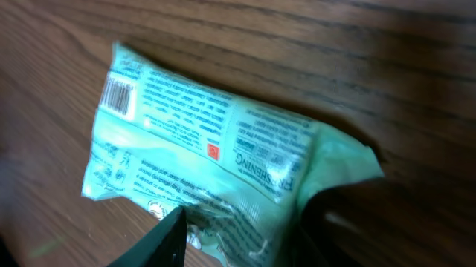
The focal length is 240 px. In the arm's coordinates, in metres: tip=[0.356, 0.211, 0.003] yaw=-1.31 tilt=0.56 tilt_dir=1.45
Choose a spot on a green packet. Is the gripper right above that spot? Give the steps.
Green packet: at (201, 149)
Where the gripper would land: (235, 220)
Offset right in the image ≈ -0.011 m
Offset up in the image ≈ 0.030 m
Image right, in the arm's axes = (cos(yaw), sin(yaw)) = (cos(-1.31), sin(-1.31)) = (0.258, -0.966)
Image up, in the arm's axes = (-sin(yaw), cos(yaw)) = (0.966, 0.258)
Move = offset right × image right + offset up × image up = -0.011 × (0.258, -0.966) + 0.030 × (0.966, 0.258) = (0.026, 0.018) m
Goal = tip + move = (0.356, 0.211) + (0.026, 0.018) = (0.382, 0.229) m
Distance to move = √(0.026² + 0.018²) = 0.032 m
Lined up (within 0.02 m)? 0.032 ≥ 0.02, so no
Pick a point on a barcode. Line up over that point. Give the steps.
Barcode: at (117, 88)
Where the gripper would land: (235, 220)
Offset right in the image ≈ -0.059 m
Offset up in the image ≈ 0.050 m
Image right, in the arm's axes = (cos(yaw), sin(yaw)) = (cos(-1.31), sin(-1.31)) = (0.258, -0.966)
Image up, in the arm's axes = (-sin(yaw), cos(yaw)) = (0.966, 0.258)
Move = offset right × image right + offset up × image up = -0.059 × (0.258, -0.966) + 0.050 × (0.966, 0.258) = (0.033, 0.070) m
Goal = tip + move = (0.356, 0.211) + (0.033, 0.070) = (0.389, 0.281) m
Distance to move = √(0.033² + 0.070²) = 0.077 m
Lined up to begin with (within 0.02 m)? 0.077 ≥ 0.02, so no
